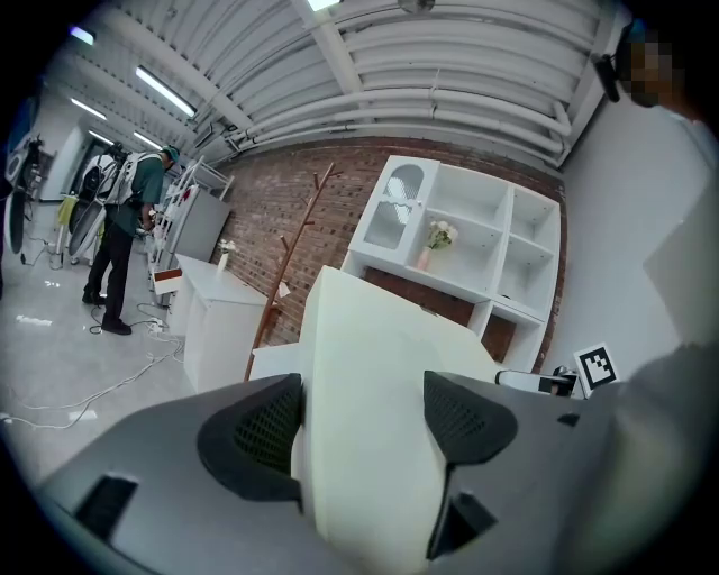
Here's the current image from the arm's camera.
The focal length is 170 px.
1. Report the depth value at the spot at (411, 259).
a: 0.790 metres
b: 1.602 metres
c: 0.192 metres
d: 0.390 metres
a
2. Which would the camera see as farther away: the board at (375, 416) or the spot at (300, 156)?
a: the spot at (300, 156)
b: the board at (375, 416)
a
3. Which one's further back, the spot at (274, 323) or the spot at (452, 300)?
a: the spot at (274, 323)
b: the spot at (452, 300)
a
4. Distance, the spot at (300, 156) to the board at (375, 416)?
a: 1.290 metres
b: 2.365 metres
b
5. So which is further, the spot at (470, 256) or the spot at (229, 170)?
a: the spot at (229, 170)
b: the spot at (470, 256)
a
